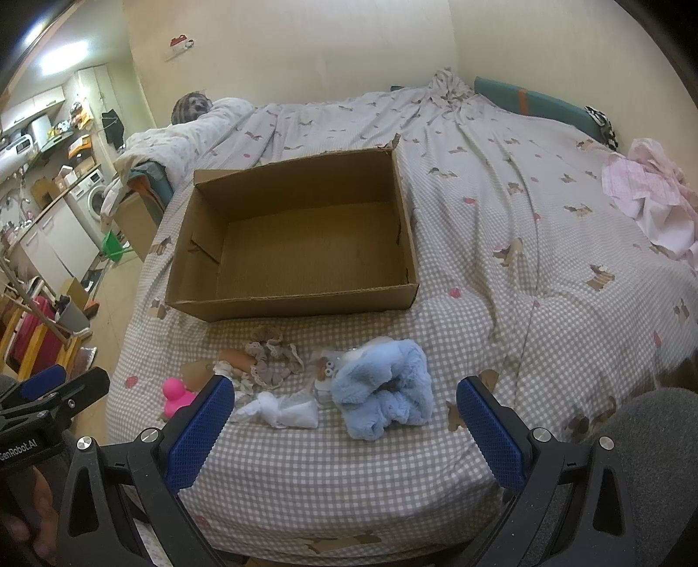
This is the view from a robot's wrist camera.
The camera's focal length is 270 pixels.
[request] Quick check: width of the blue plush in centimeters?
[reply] 8.3 cm
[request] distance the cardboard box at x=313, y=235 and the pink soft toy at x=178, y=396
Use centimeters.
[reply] 28.3 cm
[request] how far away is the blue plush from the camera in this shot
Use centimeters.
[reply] 22.2 cm
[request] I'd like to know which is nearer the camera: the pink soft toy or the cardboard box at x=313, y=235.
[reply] The pink soft toy
